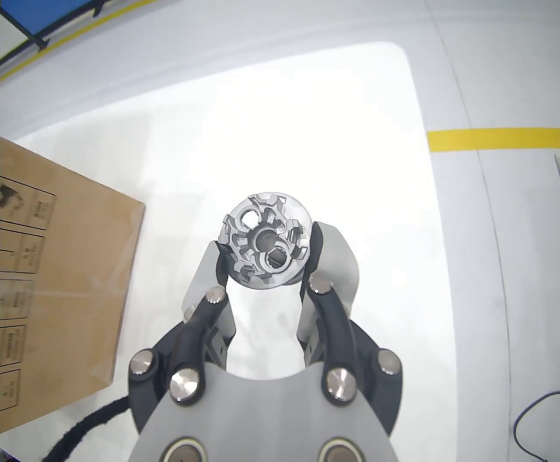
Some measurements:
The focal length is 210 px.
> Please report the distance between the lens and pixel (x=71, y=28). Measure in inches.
Approx. 64.8 in
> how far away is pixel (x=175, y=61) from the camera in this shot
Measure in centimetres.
Approx. 124.8 cm
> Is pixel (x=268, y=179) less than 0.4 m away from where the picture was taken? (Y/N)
Y
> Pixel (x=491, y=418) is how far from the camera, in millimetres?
Approx. 630 mm
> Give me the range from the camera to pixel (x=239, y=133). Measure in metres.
Approx. 0.270 m
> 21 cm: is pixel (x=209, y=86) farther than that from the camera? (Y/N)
Y
